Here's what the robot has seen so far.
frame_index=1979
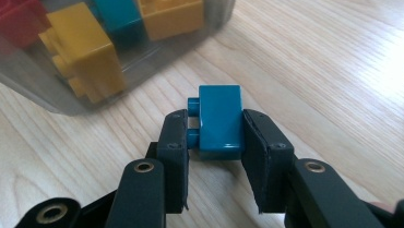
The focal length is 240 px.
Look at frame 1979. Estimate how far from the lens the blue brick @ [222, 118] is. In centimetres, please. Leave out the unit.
9.2

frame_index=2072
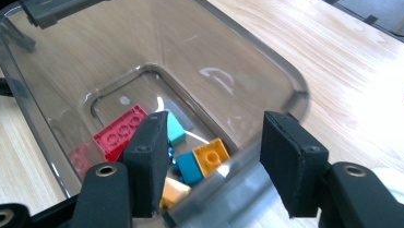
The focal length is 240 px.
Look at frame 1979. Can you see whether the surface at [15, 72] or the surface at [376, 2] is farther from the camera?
surface at [376, 2]

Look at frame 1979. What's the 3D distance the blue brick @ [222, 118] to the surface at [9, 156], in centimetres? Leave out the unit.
10.5

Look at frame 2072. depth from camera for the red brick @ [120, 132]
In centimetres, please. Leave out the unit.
26.6

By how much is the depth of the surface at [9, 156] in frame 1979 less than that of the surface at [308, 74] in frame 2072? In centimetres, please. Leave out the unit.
22.3

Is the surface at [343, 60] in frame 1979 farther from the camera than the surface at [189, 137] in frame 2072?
no

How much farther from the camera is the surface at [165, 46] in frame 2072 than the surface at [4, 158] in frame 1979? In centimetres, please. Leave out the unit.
19.3

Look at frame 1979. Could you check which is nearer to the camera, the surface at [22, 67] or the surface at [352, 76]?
surface at [22, 67]

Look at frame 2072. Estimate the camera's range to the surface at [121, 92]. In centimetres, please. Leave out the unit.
31.2

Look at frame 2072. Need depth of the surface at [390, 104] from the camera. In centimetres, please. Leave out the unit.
31.1

